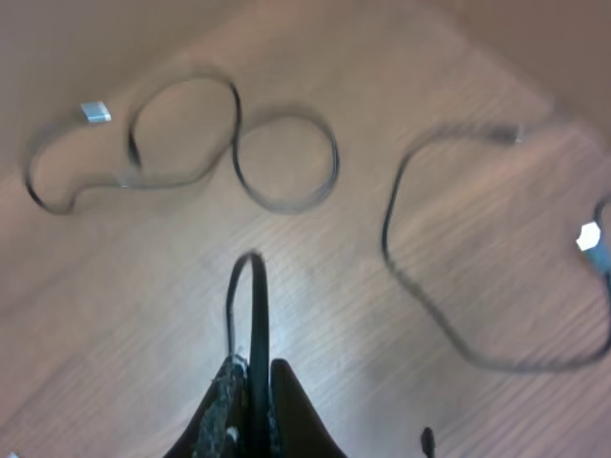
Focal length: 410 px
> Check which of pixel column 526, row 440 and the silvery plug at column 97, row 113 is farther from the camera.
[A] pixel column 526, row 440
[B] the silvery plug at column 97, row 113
B
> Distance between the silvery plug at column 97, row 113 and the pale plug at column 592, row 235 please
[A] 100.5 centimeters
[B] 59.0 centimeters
B
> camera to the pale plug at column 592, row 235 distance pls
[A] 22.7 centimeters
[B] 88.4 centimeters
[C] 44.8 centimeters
C
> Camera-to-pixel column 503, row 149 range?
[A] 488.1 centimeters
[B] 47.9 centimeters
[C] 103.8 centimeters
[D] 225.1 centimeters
B
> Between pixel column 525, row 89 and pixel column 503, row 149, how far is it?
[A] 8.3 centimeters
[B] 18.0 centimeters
A
